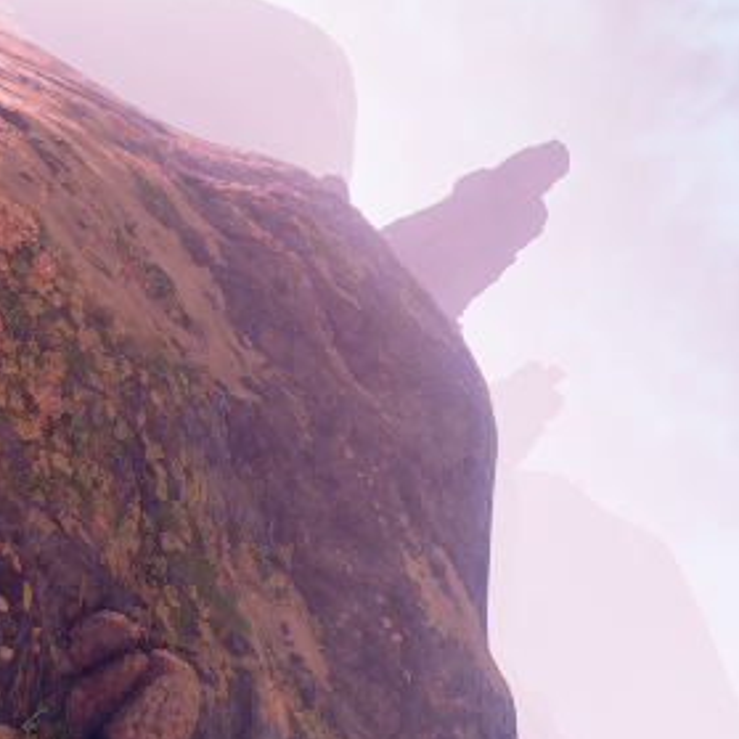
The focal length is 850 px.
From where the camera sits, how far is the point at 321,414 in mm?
49794

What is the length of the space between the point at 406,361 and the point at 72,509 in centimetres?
3734

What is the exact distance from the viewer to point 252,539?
40572mm

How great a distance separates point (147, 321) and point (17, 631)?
51.4 ft

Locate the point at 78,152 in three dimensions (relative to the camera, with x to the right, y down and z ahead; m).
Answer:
(-13.21, -10.26, 40.67)

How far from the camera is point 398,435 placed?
182 ft

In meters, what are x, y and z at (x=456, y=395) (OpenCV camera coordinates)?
(6.82, 1.74, 64.84)

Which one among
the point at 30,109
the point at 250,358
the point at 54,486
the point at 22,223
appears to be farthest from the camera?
the point at 250,358

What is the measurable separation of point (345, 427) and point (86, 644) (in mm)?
26673

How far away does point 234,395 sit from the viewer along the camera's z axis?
4250 centimetres

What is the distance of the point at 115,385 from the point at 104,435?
2499 mm

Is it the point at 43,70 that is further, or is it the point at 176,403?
the point at 43,70

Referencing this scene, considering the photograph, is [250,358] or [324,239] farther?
[324,239]

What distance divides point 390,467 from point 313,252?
631 inches

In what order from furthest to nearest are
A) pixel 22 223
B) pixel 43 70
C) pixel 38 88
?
pixel 43 70
pixel 38 88
pixel 22 223

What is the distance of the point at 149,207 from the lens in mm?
45437

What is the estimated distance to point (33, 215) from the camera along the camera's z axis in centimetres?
3268

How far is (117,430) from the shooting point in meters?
30.8

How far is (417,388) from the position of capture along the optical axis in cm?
6107

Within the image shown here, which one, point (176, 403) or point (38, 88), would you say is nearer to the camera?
point (176, 403)

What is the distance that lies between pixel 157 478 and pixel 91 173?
15.8 meters

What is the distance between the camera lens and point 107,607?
26955mm

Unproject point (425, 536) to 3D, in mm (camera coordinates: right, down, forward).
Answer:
(3764, 10050, 54941)
